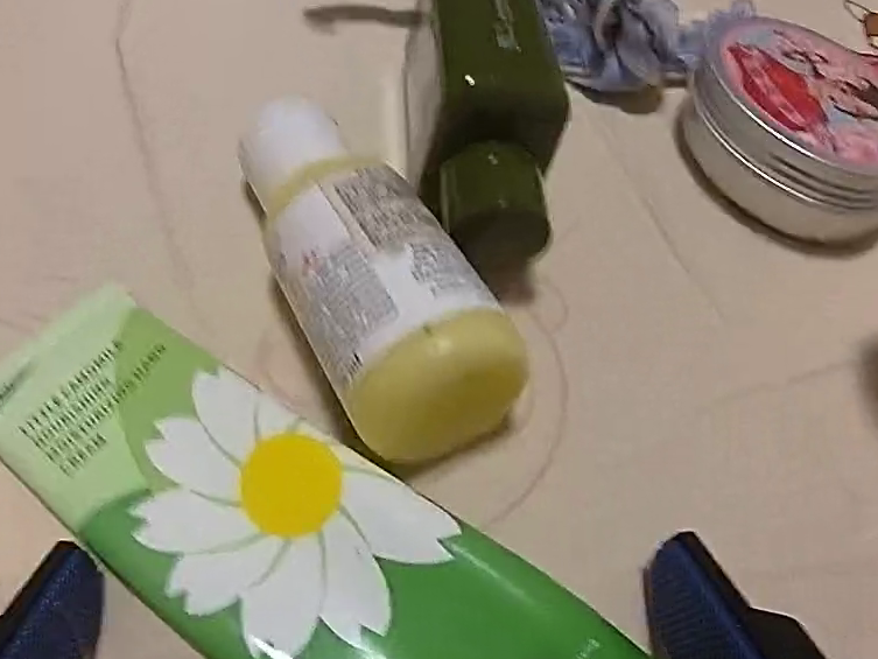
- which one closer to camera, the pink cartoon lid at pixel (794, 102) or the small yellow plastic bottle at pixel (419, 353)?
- The small yellow plastic bottle.
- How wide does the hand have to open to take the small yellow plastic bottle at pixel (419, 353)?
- About 2.9 cm.
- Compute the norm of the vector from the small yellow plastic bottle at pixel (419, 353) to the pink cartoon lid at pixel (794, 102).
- About 12.1 cm.
